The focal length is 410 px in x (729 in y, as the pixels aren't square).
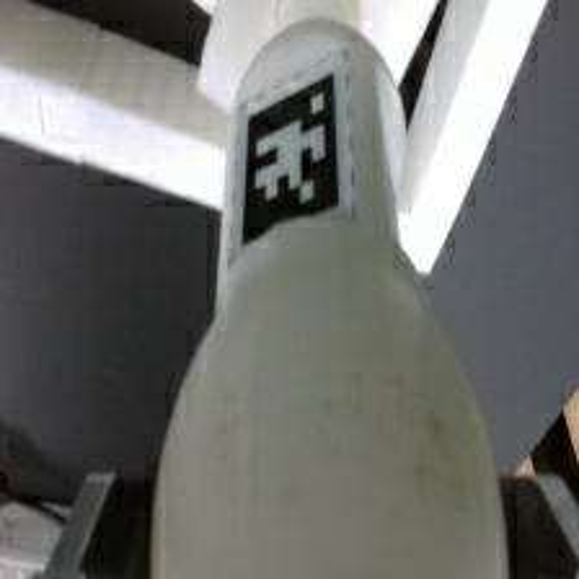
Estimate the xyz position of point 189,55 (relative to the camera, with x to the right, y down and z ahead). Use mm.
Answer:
(-49, -61, 193)

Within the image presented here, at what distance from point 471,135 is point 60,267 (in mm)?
234

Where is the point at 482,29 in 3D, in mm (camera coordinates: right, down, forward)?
(70, -53, 152)

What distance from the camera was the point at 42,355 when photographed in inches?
11.38

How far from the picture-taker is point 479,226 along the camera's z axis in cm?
23.7

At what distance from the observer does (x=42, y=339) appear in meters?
0.282

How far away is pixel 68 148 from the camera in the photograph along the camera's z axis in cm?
17.7

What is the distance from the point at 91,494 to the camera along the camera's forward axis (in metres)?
0.084

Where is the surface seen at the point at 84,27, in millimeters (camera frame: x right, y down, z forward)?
(-94, -65, 185)

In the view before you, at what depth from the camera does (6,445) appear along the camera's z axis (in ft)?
1.121

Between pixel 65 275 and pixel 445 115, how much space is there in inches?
8.84

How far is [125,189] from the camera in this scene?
0.226 m

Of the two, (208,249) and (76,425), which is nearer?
(208,249)

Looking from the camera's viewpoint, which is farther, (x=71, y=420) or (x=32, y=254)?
(x=71, y=420)

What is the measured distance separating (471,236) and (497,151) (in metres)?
0.034

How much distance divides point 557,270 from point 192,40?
0.225 meters

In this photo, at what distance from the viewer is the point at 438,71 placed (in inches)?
6.97

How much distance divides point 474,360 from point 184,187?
0.696 ft

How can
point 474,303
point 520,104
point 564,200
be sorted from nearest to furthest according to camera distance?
point 520,104 → point 564,200 → point 474,303

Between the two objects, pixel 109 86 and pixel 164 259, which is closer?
pixel 109 86

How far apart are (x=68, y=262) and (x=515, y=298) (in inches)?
11.02

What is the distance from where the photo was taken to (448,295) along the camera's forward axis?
26.1 cm

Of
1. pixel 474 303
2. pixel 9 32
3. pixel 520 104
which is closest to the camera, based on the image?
pixel 9 32
